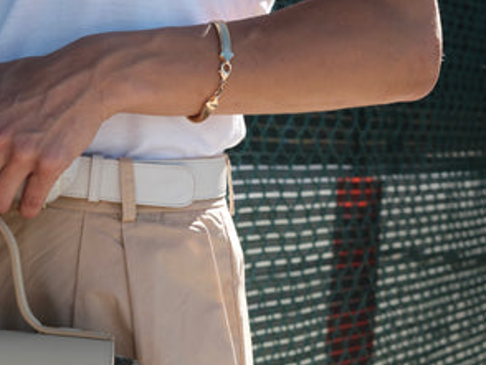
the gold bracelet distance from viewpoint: 121 cm
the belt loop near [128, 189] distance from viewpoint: 126 cm
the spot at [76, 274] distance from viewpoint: 129 cm
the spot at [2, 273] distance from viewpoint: 130 cm
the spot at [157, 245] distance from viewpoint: 128 cm
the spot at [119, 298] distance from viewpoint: 129 cm
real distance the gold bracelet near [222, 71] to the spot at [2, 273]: 22 cm
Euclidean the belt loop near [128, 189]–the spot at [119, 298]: 8 cm
